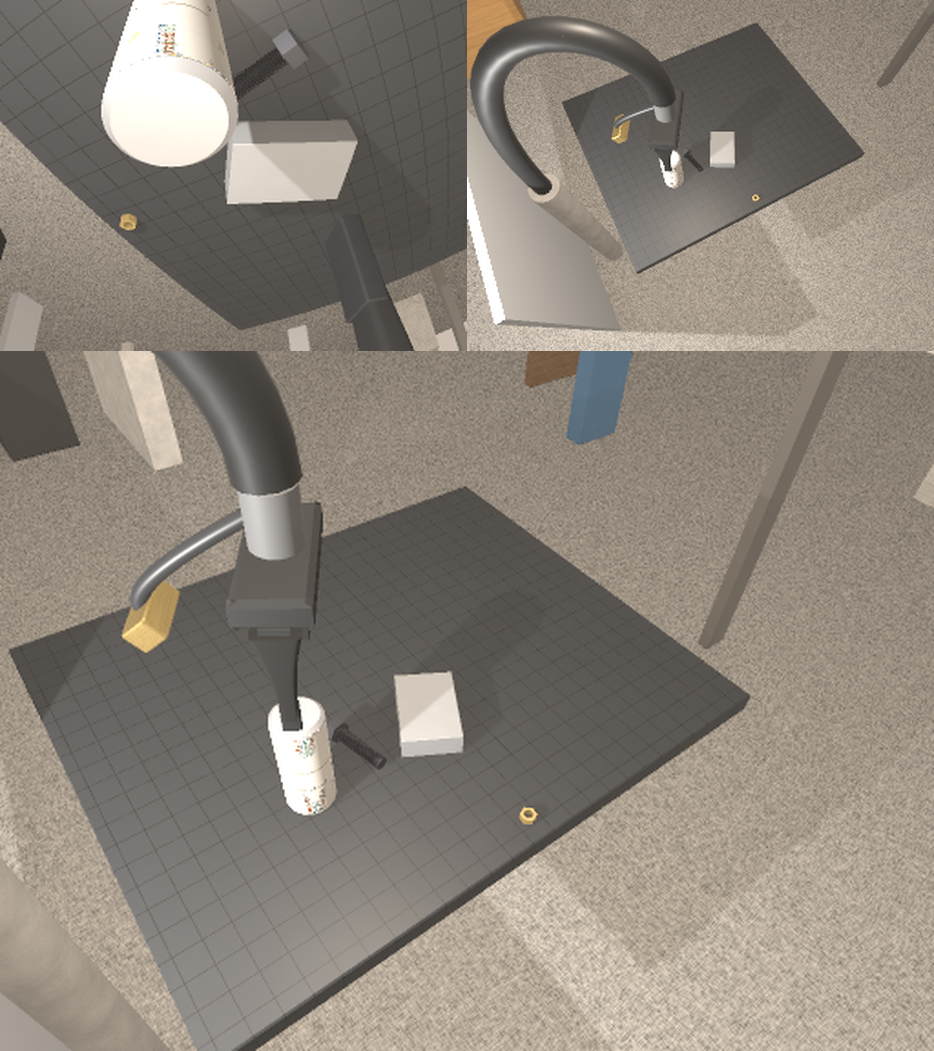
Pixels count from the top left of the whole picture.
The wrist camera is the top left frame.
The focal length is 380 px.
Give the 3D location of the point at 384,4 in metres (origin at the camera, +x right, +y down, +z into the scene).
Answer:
(0.116, -0.121, 0.248)

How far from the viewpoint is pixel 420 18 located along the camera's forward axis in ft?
0.850

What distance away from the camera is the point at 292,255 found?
1.542 ft

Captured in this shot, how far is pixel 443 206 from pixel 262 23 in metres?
0.347

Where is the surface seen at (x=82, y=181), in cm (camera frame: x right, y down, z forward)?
(-14.3, 0.8, 34.5)

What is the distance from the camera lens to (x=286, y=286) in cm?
53.0

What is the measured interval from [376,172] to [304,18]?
0.625 feet

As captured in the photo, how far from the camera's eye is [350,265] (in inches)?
4.27

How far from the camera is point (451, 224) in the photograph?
0.478 meters

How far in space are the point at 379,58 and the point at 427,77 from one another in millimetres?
57

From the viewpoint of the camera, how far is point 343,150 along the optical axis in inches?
12.12

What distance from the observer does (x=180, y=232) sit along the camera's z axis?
1.355ft

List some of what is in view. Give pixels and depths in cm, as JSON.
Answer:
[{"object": "box", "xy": [288, 160], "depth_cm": 30.8}, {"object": "can", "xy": [170, 75], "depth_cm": 12.6}, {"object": "bolt", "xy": [272, 62], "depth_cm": 25.5}, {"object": "nut", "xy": [127, 221], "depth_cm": 37.8}]

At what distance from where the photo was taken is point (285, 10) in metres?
0.246
